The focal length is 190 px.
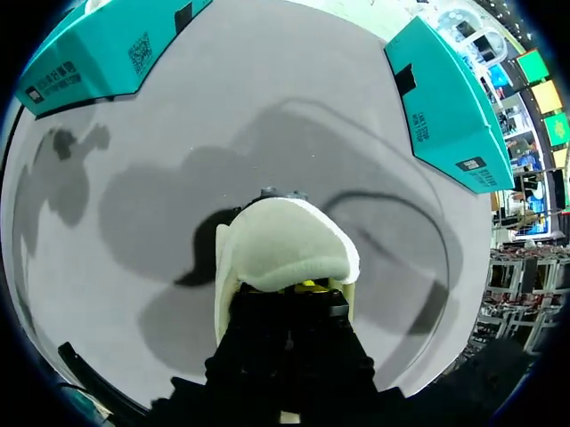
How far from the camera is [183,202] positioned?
6.02 inches

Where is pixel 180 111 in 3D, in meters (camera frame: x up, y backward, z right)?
(0.100, -0.159, -0.116)

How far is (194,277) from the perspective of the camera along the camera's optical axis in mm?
148

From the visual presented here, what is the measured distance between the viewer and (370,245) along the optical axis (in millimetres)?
202

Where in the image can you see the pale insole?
(285, 250)

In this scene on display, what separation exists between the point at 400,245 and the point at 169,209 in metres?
0.27

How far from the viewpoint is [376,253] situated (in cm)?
20.3

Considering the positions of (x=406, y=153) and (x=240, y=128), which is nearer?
(x=240, y=128)

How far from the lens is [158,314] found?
0.428 ft

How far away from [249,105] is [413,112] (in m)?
0.26

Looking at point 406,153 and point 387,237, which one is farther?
point 406,153

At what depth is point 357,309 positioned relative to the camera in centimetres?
19.0

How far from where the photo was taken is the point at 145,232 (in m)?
0.14

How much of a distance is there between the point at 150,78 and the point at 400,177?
1.185 feet

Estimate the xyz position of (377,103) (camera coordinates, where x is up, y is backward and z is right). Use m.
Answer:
(0.155, -0.236, 0.134)

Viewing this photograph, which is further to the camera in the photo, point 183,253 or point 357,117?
point 357,117

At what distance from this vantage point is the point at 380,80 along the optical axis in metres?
0.25

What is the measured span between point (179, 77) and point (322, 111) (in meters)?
0.18
